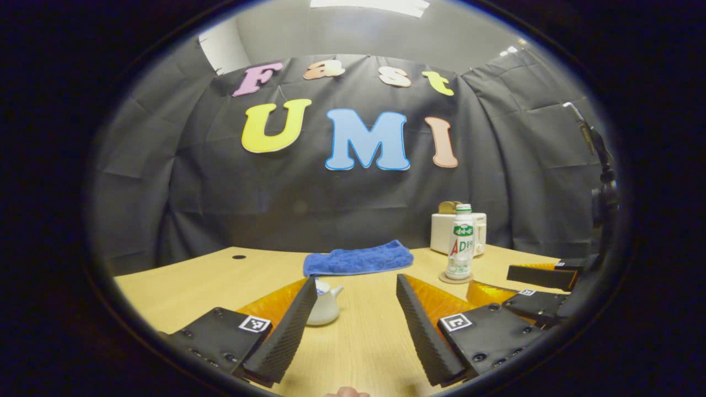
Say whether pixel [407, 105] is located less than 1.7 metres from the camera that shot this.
yes
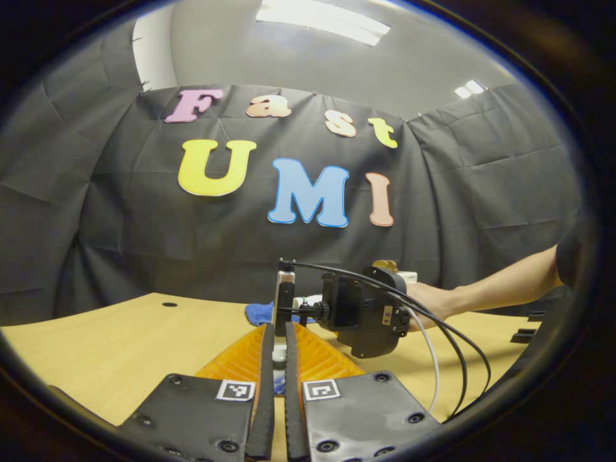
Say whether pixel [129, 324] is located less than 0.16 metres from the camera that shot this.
no
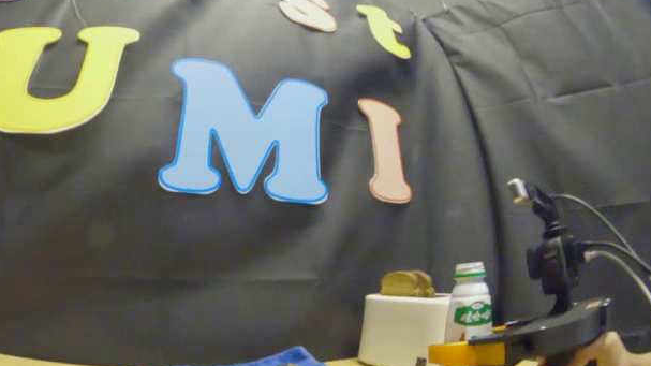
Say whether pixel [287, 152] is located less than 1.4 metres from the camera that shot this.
yes
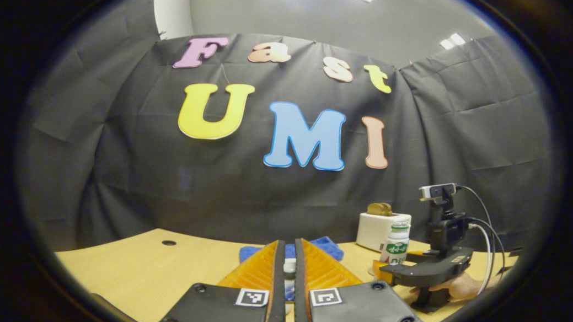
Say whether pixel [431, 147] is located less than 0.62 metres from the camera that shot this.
no
